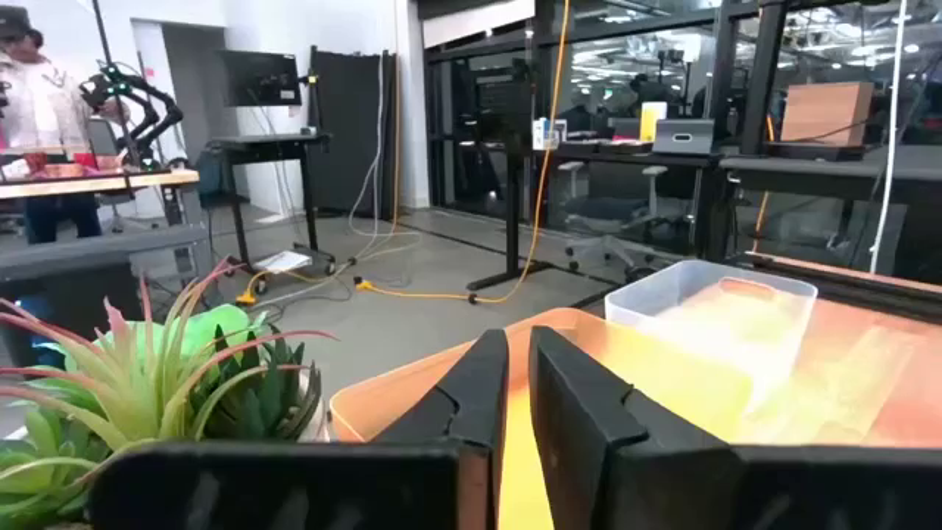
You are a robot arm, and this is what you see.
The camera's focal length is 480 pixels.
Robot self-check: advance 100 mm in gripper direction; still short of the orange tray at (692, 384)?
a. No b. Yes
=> b. Yes
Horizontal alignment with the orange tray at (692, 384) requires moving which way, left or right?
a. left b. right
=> b. right
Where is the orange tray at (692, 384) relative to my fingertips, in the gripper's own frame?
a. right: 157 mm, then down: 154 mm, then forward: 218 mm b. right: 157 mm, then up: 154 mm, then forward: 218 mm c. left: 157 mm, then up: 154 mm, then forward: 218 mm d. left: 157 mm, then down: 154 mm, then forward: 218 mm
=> a. right: 157 mm, then down: 154 mm, then forward: 218 mm
